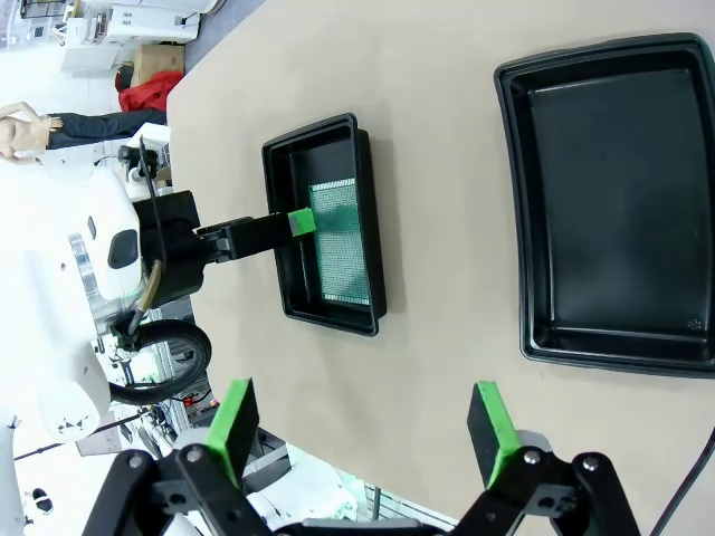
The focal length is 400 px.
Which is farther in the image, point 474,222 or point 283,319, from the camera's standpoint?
point 283,319

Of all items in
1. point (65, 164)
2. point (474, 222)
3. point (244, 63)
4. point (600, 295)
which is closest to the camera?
point (600, 295)

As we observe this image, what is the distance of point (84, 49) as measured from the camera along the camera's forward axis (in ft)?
6.53

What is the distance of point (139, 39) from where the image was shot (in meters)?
2.05

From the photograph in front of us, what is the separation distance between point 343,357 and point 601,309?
10.62 inches

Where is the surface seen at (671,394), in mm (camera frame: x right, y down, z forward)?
(209, 77, 198)

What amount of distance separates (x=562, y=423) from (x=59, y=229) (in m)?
3.31

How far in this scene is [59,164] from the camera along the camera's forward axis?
7.892 feet

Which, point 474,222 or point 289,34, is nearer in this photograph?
point 474,222

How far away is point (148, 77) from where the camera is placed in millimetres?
2224

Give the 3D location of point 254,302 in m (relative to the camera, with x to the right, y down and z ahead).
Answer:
(-0.139, 0.032, 0.528)

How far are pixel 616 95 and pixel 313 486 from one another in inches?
29.40

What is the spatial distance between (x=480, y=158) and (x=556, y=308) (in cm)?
11.9

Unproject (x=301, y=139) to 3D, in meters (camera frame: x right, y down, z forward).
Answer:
(-0.052, -0.130, 0.354)

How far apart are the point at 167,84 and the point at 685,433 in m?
2.95

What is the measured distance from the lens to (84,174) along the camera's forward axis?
256.6 cm

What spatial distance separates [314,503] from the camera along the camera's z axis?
25.94 inches

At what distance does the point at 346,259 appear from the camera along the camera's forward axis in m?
0.38

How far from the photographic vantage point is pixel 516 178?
0.738ft

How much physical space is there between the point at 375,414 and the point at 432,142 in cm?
27.6

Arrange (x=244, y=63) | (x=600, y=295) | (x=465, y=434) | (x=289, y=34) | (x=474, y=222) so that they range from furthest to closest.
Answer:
(x=244, y=63), (x=289, y=34), (x=465, y=434), (x=474, y=222), (x=600, y=295)

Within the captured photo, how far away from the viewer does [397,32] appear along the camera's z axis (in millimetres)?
289

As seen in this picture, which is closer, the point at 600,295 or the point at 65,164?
the point at 600,295
